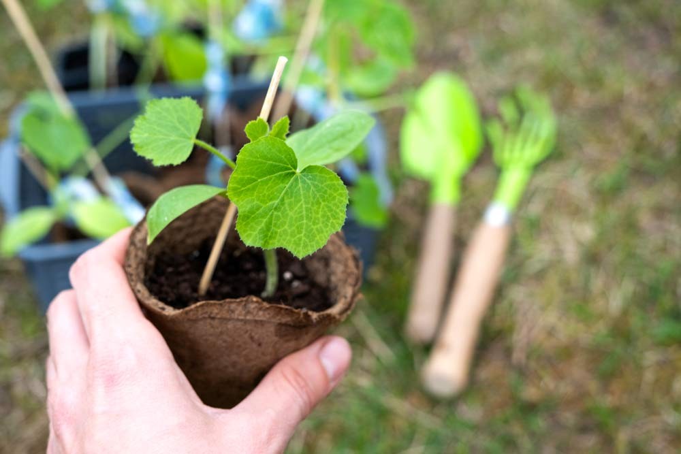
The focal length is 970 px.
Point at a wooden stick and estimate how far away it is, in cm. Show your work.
Location: (231, 207)
Endpoints: (201, 295), (284, 56)
Span in pixels = sqrt((284 - 201)**2 + (295 - 56)**2) = 253 px
Real span ~ 9.1 cm
Depth = focal length * real span / span in pixels = 970 * 9.1 / 253 = 34.9 cm
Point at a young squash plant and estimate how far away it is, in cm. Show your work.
Location: (259, 177)
Endpoints: (134, 146), (346, 197)
Span in pixels = sqrt((346 - 134)**2 + (197 - 146)**2) = 218 px
Real span ~ 6.9 cm
Depth = focal length * real span / span in pixels = 970 * 6.9 / 218 = 30.7 cm
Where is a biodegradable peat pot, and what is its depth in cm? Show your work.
Location: (235, 322)
Endpoints: (133, 291), (342, 320)
Span in pixels = sqrt((342 - 133)**2 + (320 - 291)**2) = 211 px
Real span ~ 7.9 cm
Depth = focal length * real span / span in pixels = 970 * 7.9 / 211 = 36.3 cm
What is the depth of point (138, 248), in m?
0.358
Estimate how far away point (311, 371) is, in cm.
37.8
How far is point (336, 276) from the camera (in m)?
0.379
